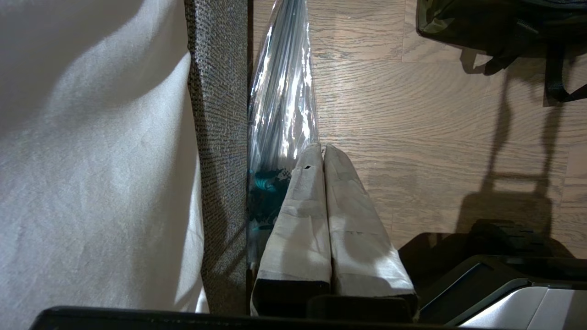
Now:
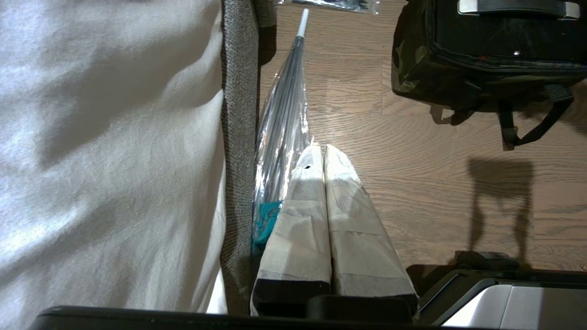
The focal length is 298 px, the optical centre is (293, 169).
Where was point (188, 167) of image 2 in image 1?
[121, 217]
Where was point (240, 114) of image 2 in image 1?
[223, 77]
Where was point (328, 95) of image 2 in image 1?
[337, 37]
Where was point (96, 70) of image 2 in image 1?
out of view
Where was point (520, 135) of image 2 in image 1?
[569, 90]
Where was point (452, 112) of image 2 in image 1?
[487, 58]
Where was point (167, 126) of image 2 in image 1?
[72, 156]
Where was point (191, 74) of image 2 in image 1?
[116, 50]
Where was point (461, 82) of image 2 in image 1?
[510, 22]
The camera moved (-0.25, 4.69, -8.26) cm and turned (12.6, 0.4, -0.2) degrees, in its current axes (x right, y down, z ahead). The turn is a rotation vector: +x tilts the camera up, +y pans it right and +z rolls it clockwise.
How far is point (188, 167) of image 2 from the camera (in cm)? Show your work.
In image 1: (121, 217)
Lens distortion: small
Corrected for the turn = (121, 217) rotated by (-12.6, -0.4, 0.2) degrees = (107, 288)
Disparity in y = 288 - 167 = 121 px
Pixels from centre = 288 - 169 = 119 px
Depth = (focal length × move down - pixels from centre × move ahead) / disparity = (298 × 4.69 - 119 × (-8.26)) / 121 = (1397.62 - (-982.94)) / 121 = 2380.56 / 121 = 19.7 cm
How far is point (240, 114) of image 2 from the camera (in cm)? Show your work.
In image 1: (223, 77)
Lens distortion: small
Corrected for the turn = (223, 77) rotated by (-12.6, -0.4, 0.2) degrees = (224, 145)
Disparity in y = 145 - 114 = 31 px
Pixels from centre = 145 - 169 = -24 px
Depth = (focal length × move down - pixels from centre × move ahead) / disparity = (298 × 4.69 - (-24) × (-8.26)) / 31 = (1397.62 - 198.24) / 31 = 1199.38 / 31 = 38.7 cm
